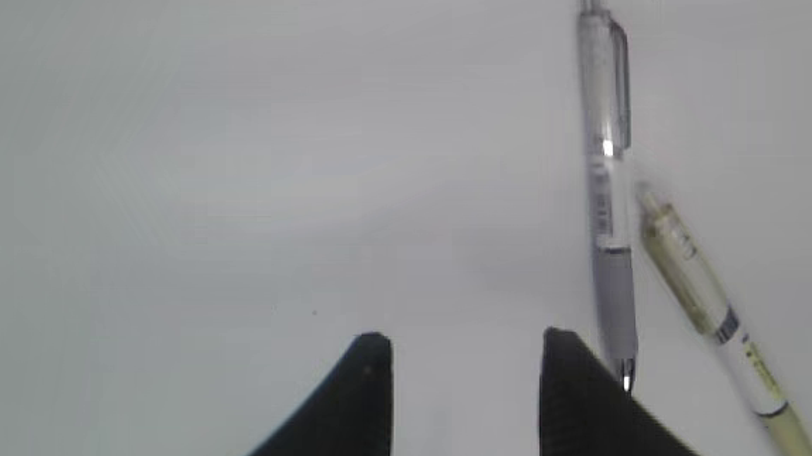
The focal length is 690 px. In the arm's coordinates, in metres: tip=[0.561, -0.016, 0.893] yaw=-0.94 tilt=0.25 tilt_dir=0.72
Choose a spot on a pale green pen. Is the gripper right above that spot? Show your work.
Pale green pen: at (735, 359)
Spot straight below the gripper: (468, 245)
Offset right in the picture ≈ 0.094 m
Offset up in the picture ≈ -0.039 m
Picture right, in the arm's axes = (cos(yaw), sin(yaw)) = (cos(-0.94), sin(-0.94)) = (0.590, -0.808)
Picture up, in the arm's axes = (-sin(yaw), cos(yaw)) = (0.808, 0.590)
Move = offset right * picture right + offset up * picture up = 0.094 * (0.590, -0.808) + (-0.039) * (0.808, 0.590) = (0.024, -0.099) m
New position = tip + move = (0.561, -0.016) + (0.024, -0.099) = (0.585, -0.115) m
Length of the move = sqrt(0.024^2 + (-0.099)^2) = 0.102 m
Lined up (within 0.02 m)? 0.102 >= 0.02, so no
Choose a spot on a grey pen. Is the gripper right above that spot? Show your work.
Grey pen: at (609, 211)
Spot straight below the gripper: (468, 245)
Offset right in the picture ≈ 0.049 m
Offset up in the picture ≈ 0.014 m
Picture right, in the arm's axes = (cos(yaw), sin(yaw)) = (cos(-0.94), sin(-0.94)) = (0.590, -0.808)
Picture up, in the arm's axes = (-sin(yaw), cos(yaw)) = (0.808, 0.590)
Move = offset right * picture right + offset up * picture up = 0.049 * (0.590, -0.808) + 0.014 * (0.808, 0.590) = (0.040, -0.031) m
New position = tip + move = (0.561, -0.016) + (0.040, -0.031) = (0.601, -0.047) m
Length of the move = sqrt(0.040^2 + (-0.031)^2) = 0.051 m
Lined up (within 0.02 m)? 0.051 >= 0.02, so no
